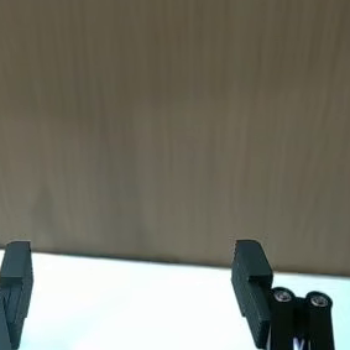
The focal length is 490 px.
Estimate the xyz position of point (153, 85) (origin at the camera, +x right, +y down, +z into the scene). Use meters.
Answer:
(-0.018, -0.076, 0.414)

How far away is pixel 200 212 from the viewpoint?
1.562 ft

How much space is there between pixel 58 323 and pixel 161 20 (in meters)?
0.295

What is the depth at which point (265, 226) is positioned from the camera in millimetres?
477

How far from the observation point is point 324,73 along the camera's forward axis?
1.294 ft

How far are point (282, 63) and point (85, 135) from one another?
182 mm

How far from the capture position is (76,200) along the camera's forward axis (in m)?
0.487

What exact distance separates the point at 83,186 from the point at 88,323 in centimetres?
13.2

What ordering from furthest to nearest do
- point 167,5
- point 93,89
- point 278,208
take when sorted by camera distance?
point 278,208, point 93,89, point 167,5

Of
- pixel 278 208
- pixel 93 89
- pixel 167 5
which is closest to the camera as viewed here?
pixel 167 5

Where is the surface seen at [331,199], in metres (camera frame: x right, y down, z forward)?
(0.136, 0.021, 0.453)

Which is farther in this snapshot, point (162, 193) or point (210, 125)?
point (162, 193)

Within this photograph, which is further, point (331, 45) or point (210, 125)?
point (210, 125)

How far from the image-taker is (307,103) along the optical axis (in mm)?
409

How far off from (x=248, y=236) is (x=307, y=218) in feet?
0.187

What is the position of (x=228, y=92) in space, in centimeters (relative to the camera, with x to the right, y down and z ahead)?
(4.3, -6.9, 41.1)

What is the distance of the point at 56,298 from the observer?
48.9cm

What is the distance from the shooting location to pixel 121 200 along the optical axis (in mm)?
480

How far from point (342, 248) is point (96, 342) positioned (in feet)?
0.800

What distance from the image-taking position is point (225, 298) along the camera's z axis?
50.2cm

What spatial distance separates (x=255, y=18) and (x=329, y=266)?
251mm

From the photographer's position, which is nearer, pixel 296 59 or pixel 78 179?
pixel 296 59

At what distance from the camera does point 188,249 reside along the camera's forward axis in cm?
50.2
